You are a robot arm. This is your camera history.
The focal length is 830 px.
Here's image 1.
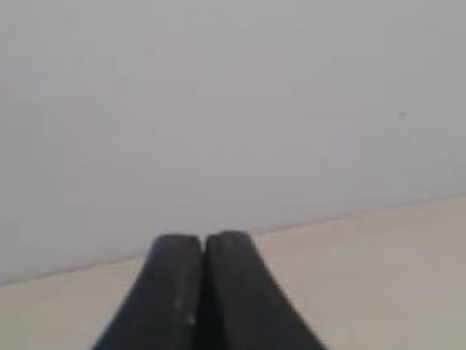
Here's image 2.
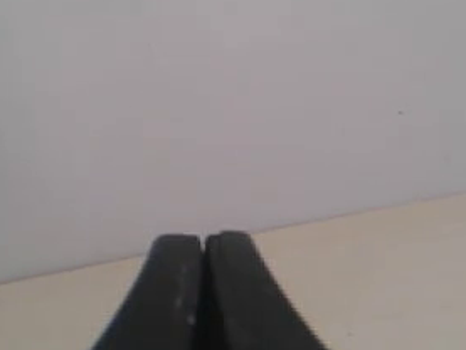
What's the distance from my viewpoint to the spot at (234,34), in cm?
Roughly 63.2 centimeters from the viewpoint.

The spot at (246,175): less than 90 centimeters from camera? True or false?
true

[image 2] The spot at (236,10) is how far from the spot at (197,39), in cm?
3.8 centimeters or so.

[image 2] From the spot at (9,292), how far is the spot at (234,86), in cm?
Roughly 25.9 centimeters.

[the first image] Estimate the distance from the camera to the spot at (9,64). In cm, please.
Close to 63.9 centimeters.

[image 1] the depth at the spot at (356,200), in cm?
It's about 69.7 centimeters away.

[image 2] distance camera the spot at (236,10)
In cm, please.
That's 62.3 centimeters.

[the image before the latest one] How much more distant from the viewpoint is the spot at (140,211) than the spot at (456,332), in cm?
Roughly 16.8 centimeters.

